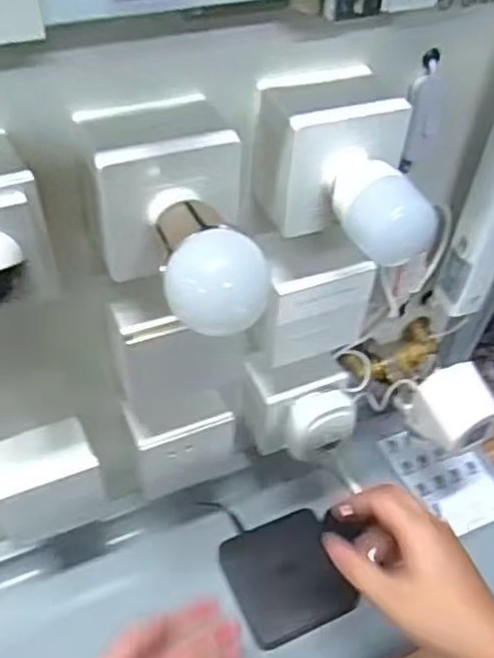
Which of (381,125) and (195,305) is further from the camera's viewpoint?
(381,125)

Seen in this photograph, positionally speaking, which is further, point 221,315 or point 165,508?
point 165,508

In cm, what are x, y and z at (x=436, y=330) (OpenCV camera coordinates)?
(21.2, 0.2, 75.2)

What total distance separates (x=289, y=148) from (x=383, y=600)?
29.5 cm

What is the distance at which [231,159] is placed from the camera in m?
0.417

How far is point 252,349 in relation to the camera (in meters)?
0.630

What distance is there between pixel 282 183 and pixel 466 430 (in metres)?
0.308

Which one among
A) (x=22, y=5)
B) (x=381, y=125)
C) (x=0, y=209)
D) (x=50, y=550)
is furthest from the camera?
(x=50, y=550)

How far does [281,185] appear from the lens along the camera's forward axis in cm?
46.1

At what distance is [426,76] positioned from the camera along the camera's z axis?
0.508 metres

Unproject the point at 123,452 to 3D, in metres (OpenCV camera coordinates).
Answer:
(-0.115, 0.115, 0.635)

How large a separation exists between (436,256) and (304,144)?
0.868 feet

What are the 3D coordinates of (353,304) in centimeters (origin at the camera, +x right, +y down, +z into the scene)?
(9.0, -2.0, 57.0)

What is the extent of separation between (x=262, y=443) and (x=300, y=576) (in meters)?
0.144

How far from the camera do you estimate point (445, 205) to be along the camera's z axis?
621 mm

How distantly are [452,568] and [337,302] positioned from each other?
22.9 cm

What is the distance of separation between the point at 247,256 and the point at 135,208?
0.291ft

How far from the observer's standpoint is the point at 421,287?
0.664 m

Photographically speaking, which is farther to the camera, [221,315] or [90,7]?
[221,315]

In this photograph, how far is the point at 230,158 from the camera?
0.416m

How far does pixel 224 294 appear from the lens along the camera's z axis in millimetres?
366

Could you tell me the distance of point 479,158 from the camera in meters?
0.573

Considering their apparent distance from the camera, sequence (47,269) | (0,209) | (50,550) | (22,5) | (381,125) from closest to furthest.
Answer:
(22,5) → (0,209) → (47,269) → (381,125) → (50,550)
